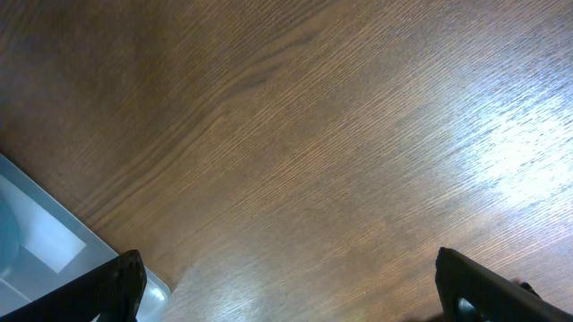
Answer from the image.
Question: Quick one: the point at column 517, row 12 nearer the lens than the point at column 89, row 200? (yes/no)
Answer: Yes.

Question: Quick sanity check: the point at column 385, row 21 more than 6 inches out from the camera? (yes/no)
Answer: Yes.

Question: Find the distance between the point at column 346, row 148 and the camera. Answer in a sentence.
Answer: The camera is 10.3 inches from the point at column 346, row 148.

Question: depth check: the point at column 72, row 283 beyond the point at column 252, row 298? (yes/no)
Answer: No.

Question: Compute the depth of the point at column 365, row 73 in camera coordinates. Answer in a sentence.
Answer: The point at column 365, row 73 sits about 9.4 inches away.

